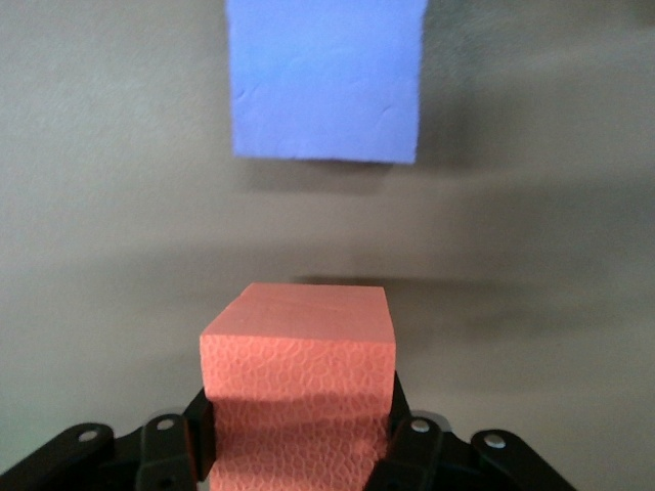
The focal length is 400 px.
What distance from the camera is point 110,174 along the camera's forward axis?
195 millimetres

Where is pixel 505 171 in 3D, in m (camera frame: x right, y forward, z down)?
(0.079, 0.179, -0.036)

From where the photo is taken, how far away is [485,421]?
21.1cm

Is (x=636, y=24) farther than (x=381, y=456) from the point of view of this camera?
Yes

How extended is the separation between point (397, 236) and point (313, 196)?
4.4 centimetres

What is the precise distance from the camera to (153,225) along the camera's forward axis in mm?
200

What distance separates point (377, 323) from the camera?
4.95 inches

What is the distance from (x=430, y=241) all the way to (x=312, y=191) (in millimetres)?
61

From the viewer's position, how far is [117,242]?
204mm

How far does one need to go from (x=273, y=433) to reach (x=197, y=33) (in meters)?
0.167

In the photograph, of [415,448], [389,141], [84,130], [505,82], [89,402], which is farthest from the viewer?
[89,402]

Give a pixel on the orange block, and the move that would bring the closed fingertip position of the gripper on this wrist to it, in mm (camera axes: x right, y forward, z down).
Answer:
(298,349), offset (1, -50, -34)

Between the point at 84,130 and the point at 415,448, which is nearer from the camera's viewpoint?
the point at 415,448

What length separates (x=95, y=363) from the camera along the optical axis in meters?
0.224

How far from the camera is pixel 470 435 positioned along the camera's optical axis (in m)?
0.213

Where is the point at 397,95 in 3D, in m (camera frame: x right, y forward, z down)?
(0.024, 0.140, -0.055)

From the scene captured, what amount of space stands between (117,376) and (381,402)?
178mm

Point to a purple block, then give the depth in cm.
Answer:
[326,77], 14.0 cm

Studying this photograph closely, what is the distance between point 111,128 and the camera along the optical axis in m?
0.189
